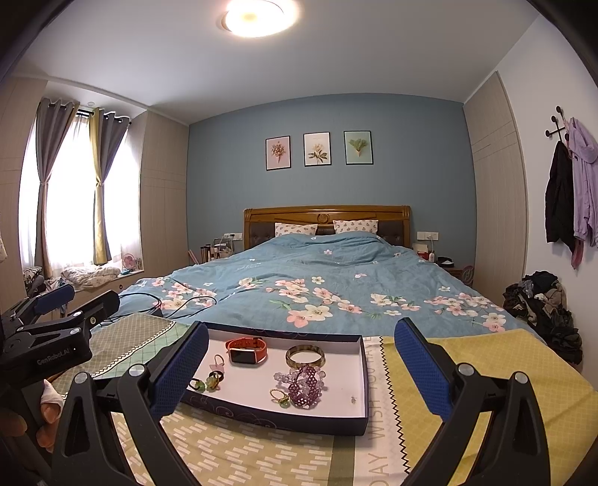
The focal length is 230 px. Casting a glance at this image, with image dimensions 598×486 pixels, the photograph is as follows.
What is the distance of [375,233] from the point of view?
2106mm

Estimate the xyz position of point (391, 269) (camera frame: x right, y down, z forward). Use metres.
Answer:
(0.536, 0.063, 1.275)

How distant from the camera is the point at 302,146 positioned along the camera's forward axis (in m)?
2.345

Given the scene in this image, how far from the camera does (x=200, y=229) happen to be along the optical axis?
2.806 m

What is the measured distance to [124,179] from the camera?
2004 mm

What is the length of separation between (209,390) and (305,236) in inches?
77.53

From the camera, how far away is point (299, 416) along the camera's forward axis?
190 millimetres

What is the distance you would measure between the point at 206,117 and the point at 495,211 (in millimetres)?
3627

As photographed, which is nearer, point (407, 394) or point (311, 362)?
point (407, 394)

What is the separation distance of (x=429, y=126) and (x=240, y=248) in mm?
2651

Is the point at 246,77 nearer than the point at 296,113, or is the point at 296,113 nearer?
the point at 246,77

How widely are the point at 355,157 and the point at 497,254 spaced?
5.811 ft

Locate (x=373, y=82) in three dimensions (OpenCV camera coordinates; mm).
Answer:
(782, -1875, 1806)

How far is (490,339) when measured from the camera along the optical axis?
30.9 cm

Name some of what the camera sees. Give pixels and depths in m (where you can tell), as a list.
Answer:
- patterned cloth (498,356)
- bed (318,277): 1.065 m

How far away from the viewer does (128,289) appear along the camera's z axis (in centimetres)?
94.5

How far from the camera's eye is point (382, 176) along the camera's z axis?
2199 millimetres

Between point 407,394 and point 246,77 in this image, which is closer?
point 407,394
